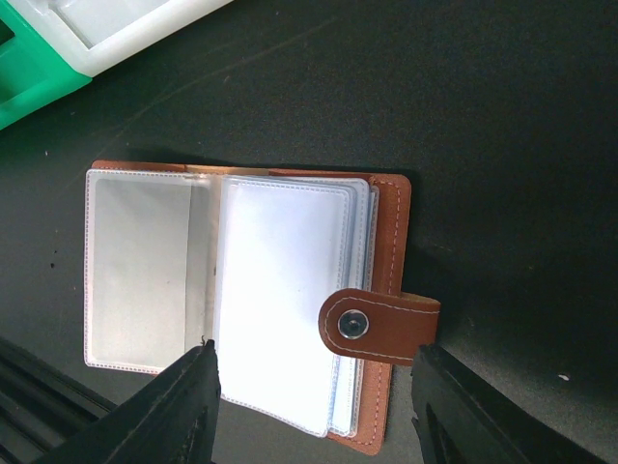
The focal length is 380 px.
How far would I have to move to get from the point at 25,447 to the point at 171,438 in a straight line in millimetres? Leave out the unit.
283
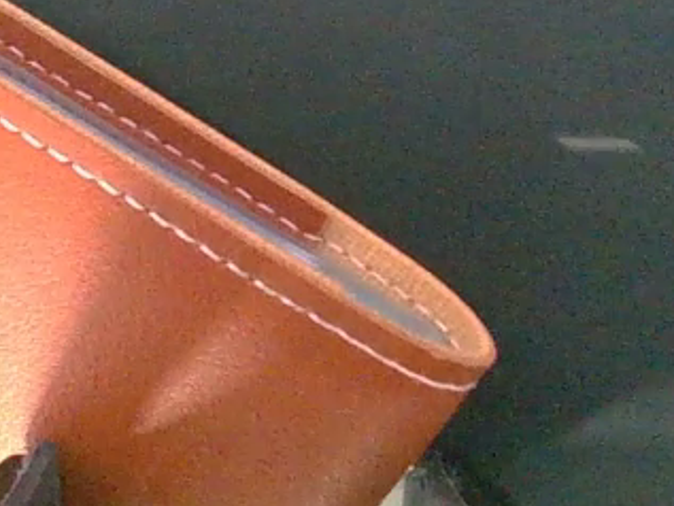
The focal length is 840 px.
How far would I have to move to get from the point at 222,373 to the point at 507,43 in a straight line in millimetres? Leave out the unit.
44
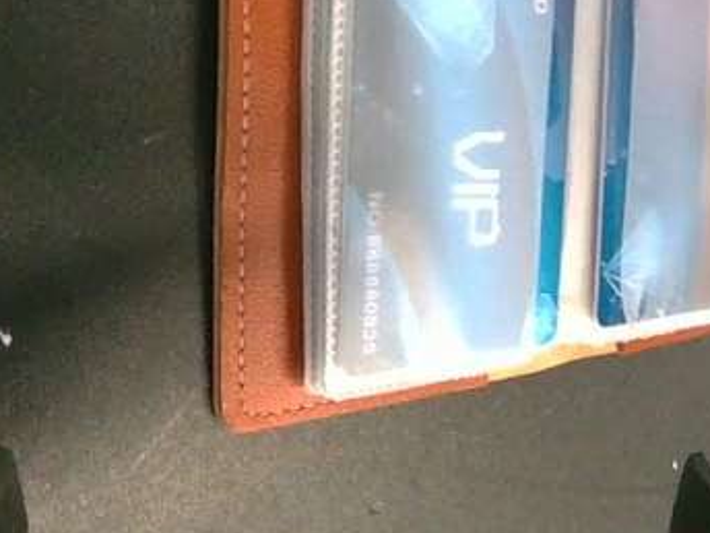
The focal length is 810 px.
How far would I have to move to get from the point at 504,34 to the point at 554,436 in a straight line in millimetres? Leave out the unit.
92
